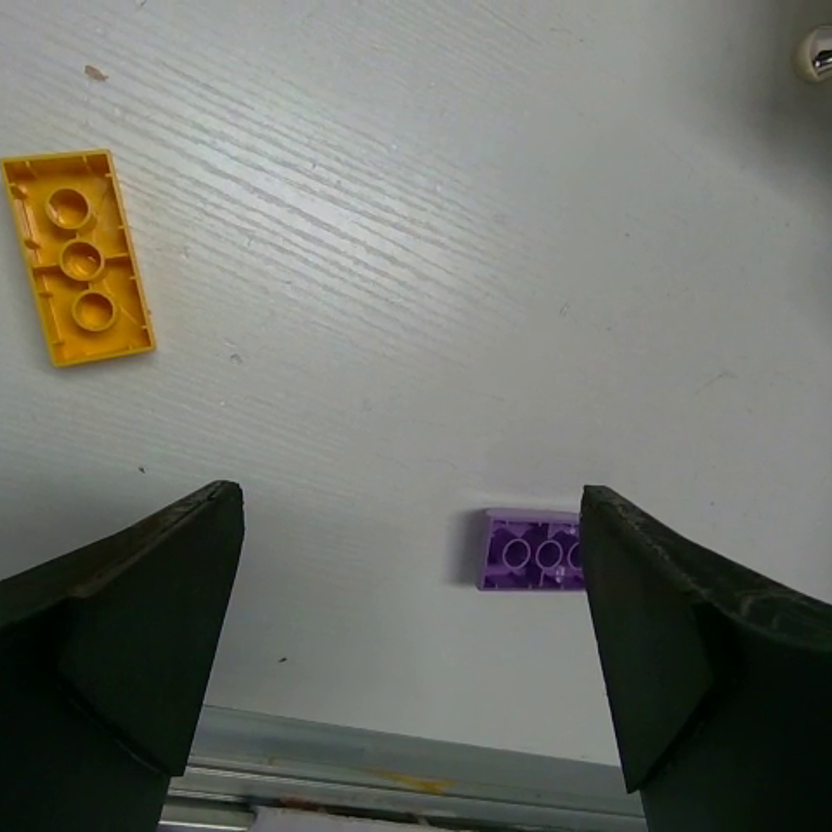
Q1. Trimming the image upward from its lower edge, which of the orange lego at (66, 200) or the purple lego at (533, 546) is the first to be trimmed off?
A1. the purple lego

Q2. Would pulling the purple lego at (533, 546) toward the orange lego at (66, 200) mean dragging it to the left in the image?
A2. yes

